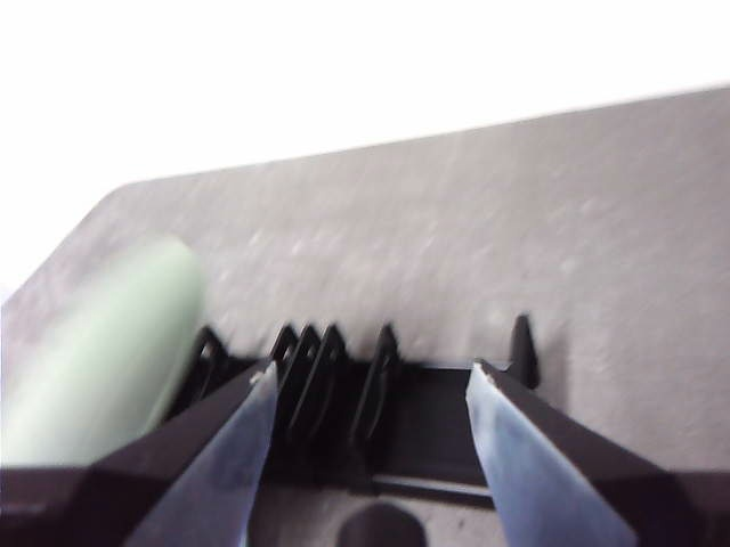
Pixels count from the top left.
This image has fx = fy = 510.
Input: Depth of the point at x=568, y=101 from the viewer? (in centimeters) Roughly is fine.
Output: I'd say 67 centimeters.
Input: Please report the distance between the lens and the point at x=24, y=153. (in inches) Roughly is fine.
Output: Roughly 40 inches from the viewpoint.
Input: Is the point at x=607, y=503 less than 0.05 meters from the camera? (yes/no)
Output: no
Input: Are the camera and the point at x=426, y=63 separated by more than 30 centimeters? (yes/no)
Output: yes
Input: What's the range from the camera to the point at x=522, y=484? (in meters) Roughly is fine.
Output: 0.10 meters or so.
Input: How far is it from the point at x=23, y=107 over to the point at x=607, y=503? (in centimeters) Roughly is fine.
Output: ~115 centimeters
